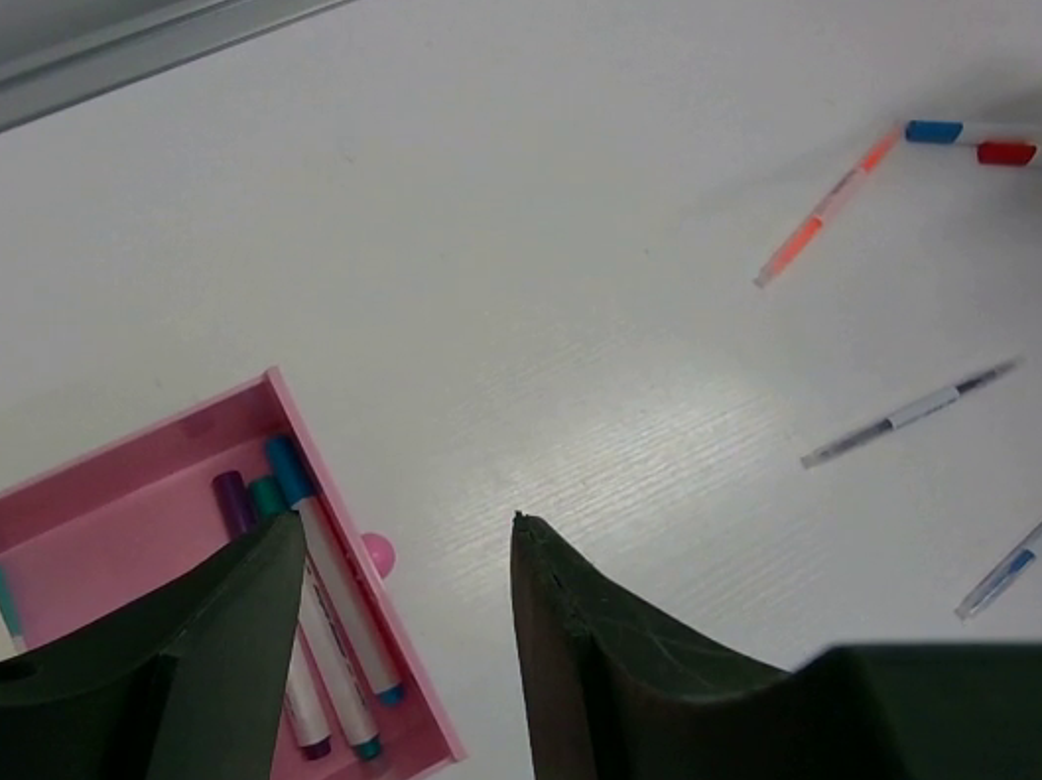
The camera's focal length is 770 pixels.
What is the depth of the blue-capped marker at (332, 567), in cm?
31.9
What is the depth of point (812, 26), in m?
0.503
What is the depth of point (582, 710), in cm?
7.8
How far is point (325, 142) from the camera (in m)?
0.460
